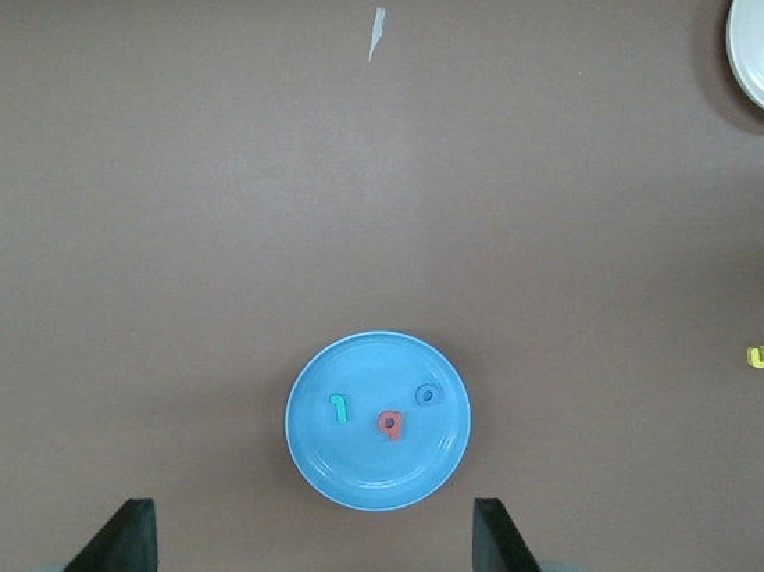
sideways offset of the blue plate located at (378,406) from fingertips (centimeters; count left as positive) = -4.1
